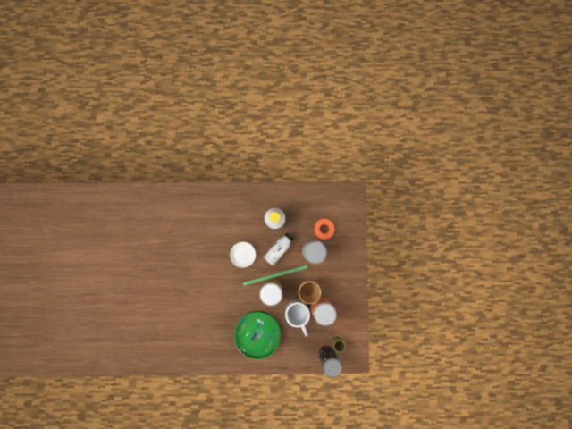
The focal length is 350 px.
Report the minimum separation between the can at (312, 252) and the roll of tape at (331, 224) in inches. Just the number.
0.7

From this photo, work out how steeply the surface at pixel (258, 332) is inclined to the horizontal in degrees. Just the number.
0

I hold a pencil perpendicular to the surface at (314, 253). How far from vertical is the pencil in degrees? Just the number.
0

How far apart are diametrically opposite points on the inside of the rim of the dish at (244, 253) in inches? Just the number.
3.1

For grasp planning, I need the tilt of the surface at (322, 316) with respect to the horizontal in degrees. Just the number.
1

